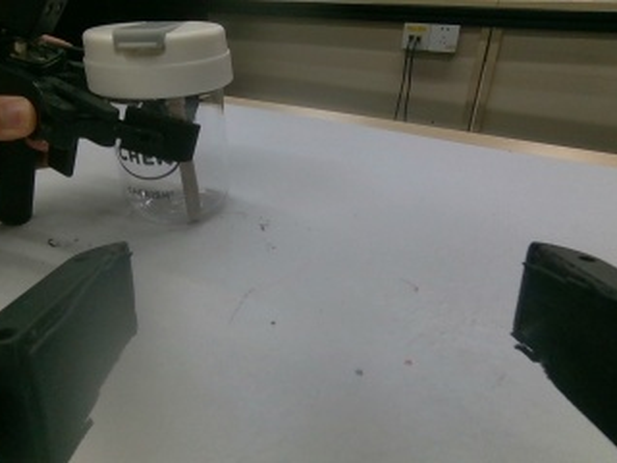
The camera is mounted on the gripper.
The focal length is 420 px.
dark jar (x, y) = No dark jar visible
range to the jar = 24.9 centimetres
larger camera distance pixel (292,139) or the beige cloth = Not found
